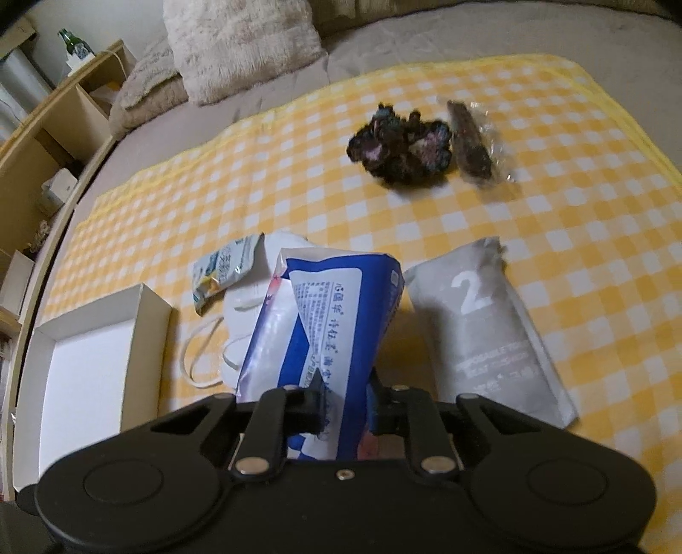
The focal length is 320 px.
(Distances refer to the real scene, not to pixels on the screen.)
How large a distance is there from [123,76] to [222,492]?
140.6 cm

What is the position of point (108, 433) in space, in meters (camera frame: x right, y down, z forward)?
(-0.266, 0.153, 0.251)

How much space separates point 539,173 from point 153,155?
2.302 ft

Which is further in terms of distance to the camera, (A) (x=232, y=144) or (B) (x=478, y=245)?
(A) (x=232, y=144)

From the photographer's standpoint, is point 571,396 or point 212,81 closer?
point 571,396

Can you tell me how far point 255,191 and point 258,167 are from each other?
0.154 feet

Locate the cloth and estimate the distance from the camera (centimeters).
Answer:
(554, 212), 21.3 centimeters

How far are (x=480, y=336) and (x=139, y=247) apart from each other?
1.493 ft

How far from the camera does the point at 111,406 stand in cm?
26.6

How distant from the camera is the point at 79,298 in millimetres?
386

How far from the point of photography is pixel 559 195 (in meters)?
0.218

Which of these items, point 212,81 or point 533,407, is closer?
point 533,407

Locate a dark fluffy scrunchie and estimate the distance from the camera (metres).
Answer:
(400, 144), 0.240 metres

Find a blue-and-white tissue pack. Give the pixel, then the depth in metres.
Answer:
(323, 323), 0.133 metres

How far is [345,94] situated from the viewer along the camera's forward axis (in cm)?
38.3

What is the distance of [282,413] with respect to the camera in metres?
0.077

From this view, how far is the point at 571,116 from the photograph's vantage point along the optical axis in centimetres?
25.0

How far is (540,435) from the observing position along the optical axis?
59 millimetres

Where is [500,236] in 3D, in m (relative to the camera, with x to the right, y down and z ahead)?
(0.116, -0.045, 0.220)

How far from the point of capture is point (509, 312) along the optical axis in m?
0.175
